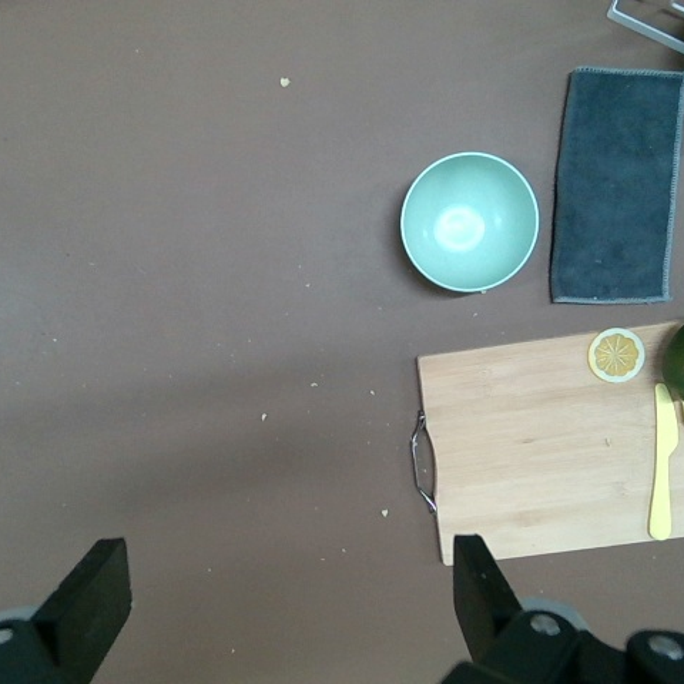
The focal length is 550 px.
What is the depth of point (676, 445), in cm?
58.6
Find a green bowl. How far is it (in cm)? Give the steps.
Pixel: (470, 210)
Endpoints: (469, 153), (469, 291)
Span in the image = 291 - 153 = 138 px
True span: about 13.4 cm
Distance from the camera = focal length * true span / span in the image = 550 * 13.4 / 138 = 53.4 cm
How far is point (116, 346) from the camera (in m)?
0.604
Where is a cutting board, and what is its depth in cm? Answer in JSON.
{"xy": [543, 448], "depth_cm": 59.2}
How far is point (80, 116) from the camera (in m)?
0.581
